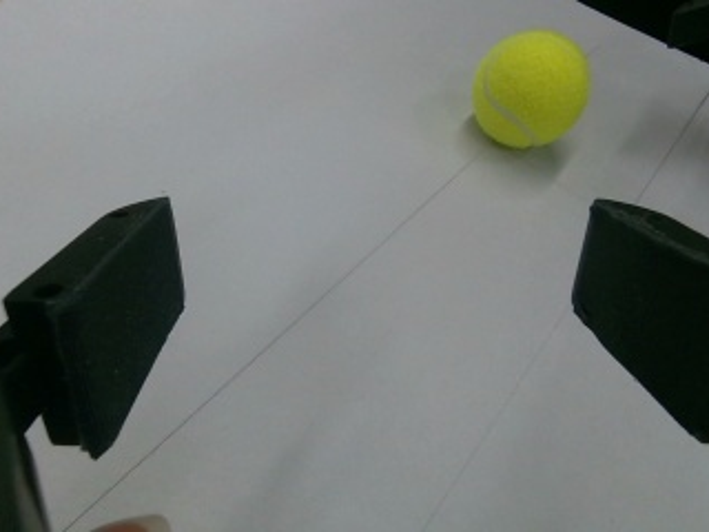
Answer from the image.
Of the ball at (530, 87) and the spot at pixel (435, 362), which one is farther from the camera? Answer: the ball at (530, 87)
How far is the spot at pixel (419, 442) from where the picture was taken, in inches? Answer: approximately 7.6 in
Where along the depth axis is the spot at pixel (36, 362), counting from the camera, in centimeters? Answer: approximately 6.7 cm
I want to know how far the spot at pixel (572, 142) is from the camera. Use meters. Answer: approximately 0.328 m
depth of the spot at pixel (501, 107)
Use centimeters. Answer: approximately 27.5 cm
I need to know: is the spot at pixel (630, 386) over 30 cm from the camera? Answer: nope
